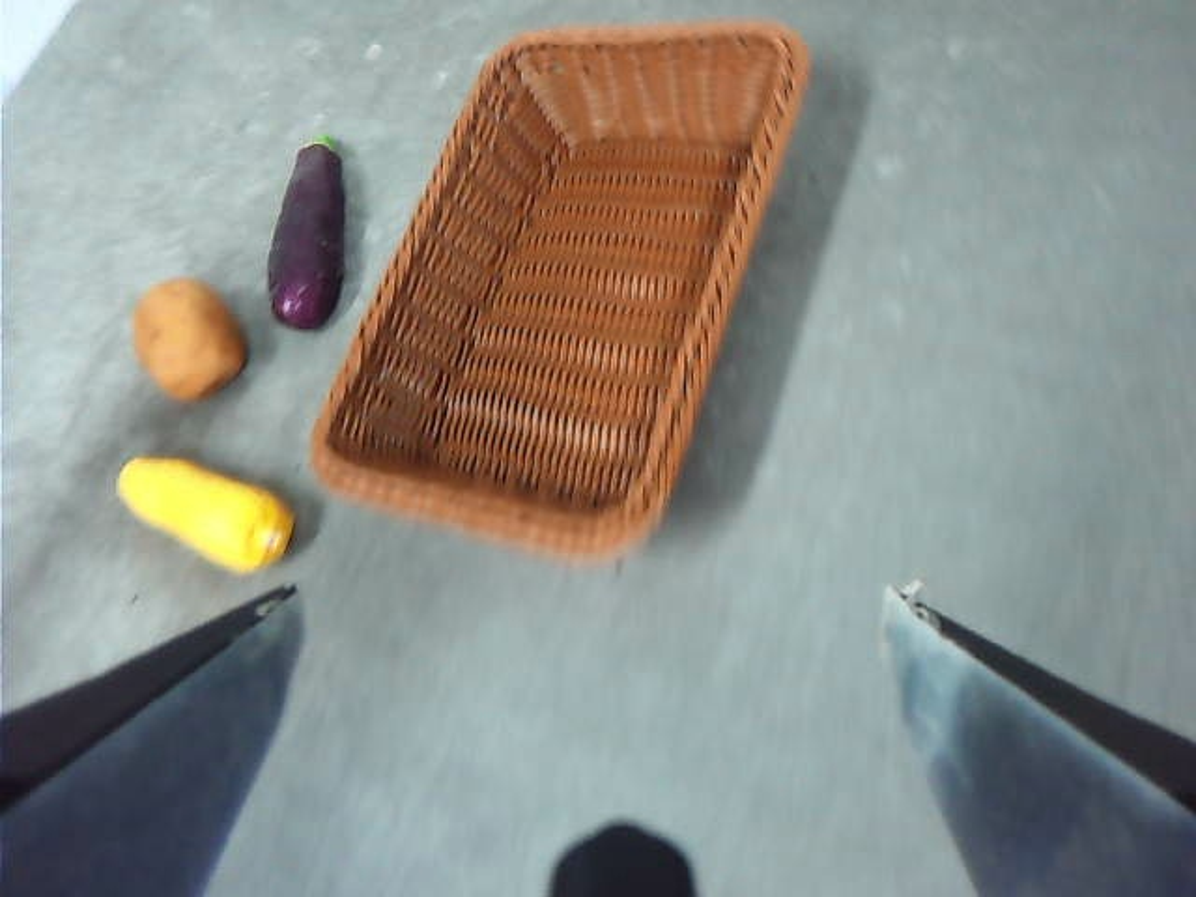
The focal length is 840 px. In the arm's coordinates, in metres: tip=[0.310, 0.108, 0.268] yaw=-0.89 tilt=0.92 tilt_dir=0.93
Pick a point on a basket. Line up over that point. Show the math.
Basket: at (572, 281)
Going straight down, the gripper lands at: (796, 796)
Offset right in the picture ≈ -0.094 m
Offset up in the picture ≈ 0.268 m
Picture right, in the arm's axes = (cos(yaw), sin(yaw)) = (cos(-0.89), sin(-0.89)) = (0.629, -0.777)
Picture up, in the arm's axes = (-sin(yaw), cos(yaw)) = (0.777, 0.629)
Move = offset right · picture right + offset up · picture up = -0.094 · (0.629, -0.777) + 0.268 · (0.777, 0.629) = (0.149, 0.242) m
New position = tip + move = (0.310, 0.108) + (0.149, 0.242) = (0.459, 0.350) m
Distance to move = √(0.149² + 0.242²) = 0.284 m
Lined up before the move (within 0.02 m)? 0.284 ≥ 0.02, so no
